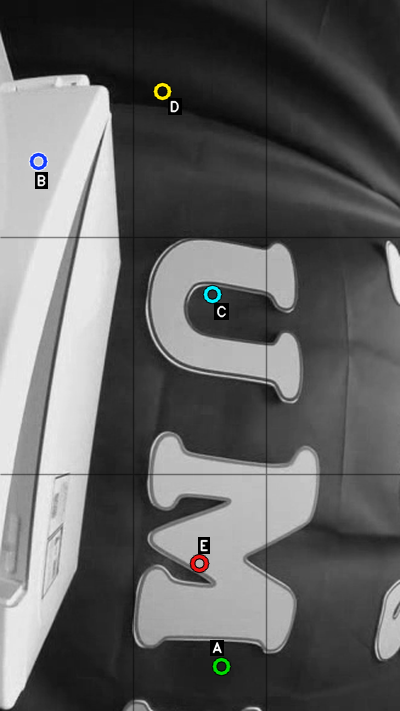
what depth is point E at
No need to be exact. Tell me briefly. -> The camera depth at point E is 51cm.
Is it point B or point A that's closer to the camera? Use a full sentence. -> Looking at point B and point A, the camera sits closer to point B.
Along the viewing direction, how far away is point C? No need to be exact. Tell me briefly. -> The camera depth at point C is 66cm.
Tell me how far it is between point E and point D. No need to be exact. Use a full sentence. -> The Euclidean distance from point E to point D measures 88cm.
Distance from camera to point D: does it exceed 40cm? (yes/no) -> yes
